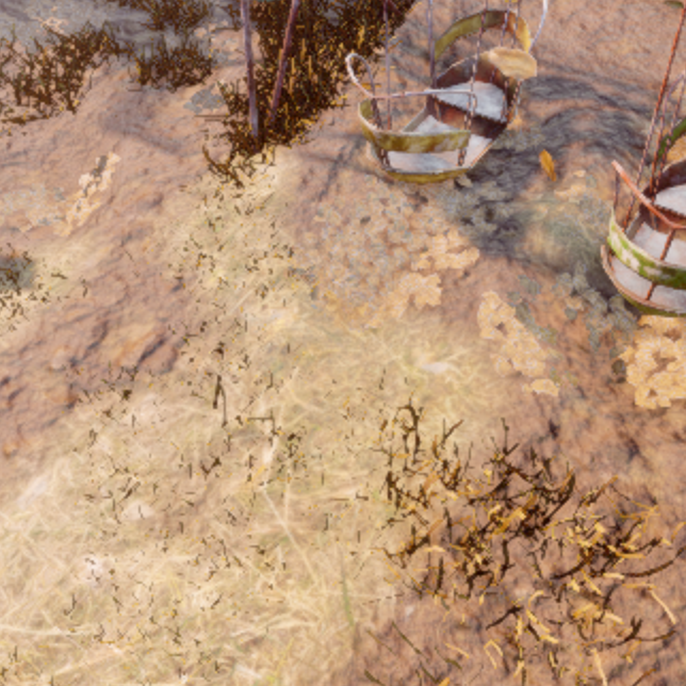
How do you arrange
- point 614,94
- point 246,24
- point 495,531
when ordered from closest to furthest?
1. point 495,531
2. point 246,24
3. point 614,94

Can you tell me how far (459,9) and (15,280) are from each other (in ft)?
20.1

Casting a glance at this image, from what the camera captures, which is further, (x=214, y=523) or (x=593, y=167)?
(x=593, y=167)

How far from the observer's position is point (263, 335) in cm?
591

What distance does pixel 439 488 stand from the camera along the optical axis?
16.4 feet

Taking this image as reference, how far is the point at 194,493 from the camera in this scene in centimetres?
511

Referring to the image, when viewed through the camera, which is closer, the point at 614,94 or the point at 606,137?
the point at 606,137

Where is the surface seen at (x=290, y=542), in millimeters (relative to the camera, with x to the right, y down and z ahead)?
(-351, 1359, 4934)

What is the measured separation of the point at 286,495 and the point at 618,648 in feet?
7.78

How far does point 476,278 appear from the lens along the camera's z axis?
20.3ft

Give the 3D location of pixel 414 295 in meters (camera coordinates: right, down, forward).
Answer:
(0.68, -0.47, 6.33)

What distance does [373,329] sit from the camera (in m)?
6.15

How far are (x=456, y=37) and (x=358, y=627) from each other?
5.65m

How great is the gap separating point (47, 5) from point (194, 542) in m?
8.55

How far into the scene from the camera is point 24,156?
8.06 metres

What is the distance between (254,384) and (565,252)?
3.05 metres

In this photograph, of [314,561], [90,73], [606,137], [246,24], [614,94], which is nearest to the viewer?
[314,561]

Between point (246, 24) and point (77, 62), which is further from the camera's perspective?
point (77, 62)

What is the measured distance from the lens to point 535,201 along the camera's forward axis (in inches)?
255

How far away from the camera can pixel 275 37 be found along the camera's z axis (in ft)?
27.7

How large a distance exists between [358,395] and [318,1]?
19.7 ft

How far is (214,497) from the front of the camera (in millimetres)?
5183

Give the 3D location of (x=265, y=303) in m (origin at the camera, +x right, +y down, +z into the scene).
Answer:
(-0.68, -0.38, 6.09)
